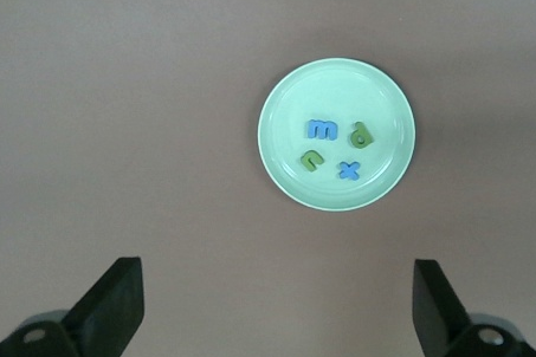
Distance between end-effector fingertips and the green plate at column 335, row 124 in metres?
0.444 metres
